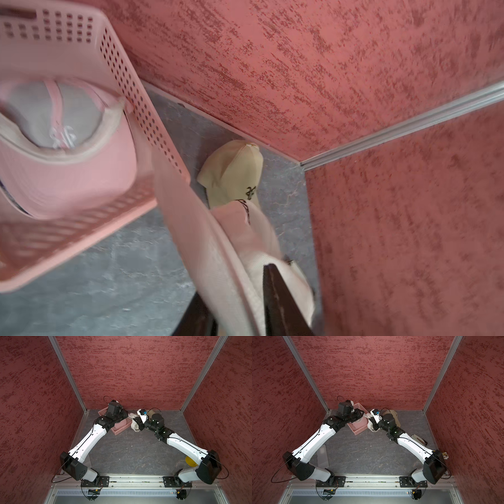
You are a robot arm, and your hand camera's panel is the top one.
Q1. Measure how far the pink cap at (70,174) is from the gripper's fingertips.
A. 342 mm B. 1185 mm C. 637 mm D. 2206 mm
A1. A.

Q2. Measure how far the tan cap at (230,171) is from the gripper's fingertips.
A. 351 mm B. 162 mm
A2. A.

